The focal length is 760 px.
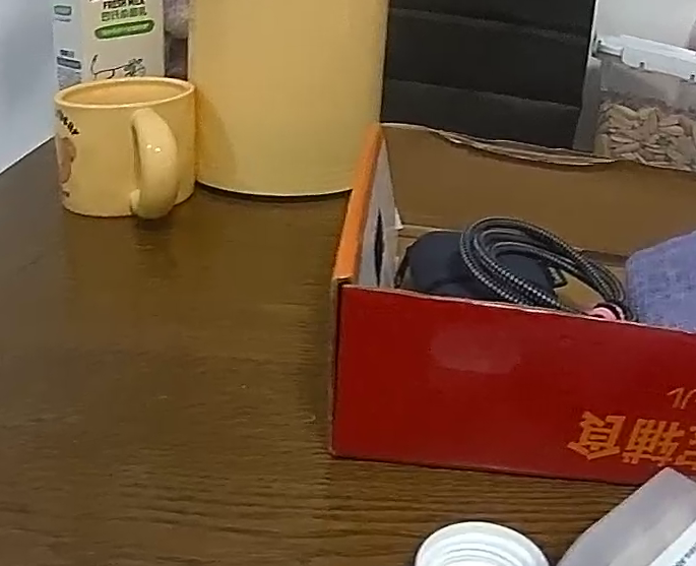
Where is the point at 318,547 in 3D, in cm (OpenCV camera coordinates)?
(-1.0, 8.4, 23.4)

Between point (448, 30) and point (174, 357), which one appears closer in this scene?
point (174, 357)

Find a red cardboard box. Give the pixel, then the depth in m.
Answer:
(618, 399), 0.247 m

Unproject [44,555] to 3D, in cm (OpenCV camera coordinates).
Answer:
(-10.0, 8.5, 22.1)

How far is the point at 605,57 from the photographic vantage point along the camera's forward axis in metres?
0.582

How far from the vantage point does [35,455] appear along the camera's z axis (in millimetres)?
265

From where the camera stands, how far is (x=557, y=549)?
23.6 cm

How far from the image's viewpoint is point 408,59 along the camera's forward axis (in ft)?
2.016

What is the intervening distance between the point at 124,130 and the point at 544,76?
0.343 meters

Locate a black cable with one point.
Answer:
(516, 262)

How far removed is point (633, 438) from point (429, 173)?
236 millimetres

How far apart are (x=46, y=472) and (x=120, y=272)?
168 mm

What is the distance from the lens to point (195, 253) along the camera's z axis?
432mm

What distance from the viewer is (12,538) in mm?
226

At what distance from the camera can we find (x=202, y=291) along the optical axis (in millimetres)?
391

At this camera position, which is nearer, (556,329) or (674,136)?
(556,329)

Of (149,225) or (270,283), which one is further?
(149,225)

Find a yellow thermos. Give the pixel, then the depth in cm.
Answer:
(293, 3), 46.4 cm

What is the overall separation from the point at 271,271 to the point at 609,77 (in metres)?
0.353

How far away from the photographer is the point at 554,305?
305 millimetres
